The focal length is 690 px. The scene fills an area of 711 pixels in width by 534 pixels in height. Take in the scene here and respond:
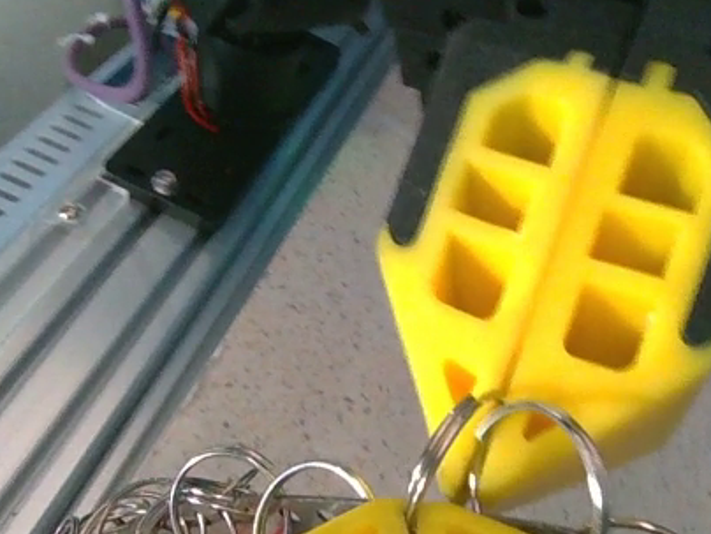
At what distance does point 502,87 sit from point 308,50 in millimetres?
412

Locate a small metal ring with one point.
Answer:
(447,446)

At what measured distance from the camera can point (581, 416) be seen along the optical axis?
8.9cm

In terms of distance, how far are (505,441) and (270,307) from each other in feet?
0.915

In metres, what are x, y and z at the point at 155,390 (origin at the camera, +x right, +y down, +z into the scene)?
(-0.091, 0.057, 0.322)

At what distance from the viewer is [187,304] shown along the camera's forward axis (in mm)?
353

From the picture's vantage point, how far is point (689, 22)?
0.097m

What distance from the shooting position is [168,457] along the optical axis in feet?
0.992

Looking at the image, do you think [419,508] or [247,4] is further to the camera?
[247,4]

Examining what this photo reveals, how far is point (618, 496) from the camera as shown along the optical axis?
349 mm

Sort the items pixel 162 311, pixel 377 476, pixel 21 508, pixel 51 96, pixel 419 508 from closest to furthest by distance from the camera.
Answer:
pixel 419 508
pixel 21 508
pixel 377 476
pixel 162 311
pixel 51 96

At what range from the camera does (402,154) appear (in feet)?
1.531

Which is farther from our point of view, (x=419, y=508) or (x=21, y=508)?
(x=21, y=508)

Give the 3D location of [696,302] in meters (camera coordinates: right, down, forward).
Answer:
(0.045, 0.005, 0.087)

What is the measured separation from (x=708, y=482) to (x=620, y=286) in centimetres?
34.5

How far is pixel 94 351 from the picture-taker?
0.323 metres

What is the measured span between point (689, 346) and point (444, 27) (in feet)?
0.254

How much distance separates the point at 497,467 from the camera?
0.092 m
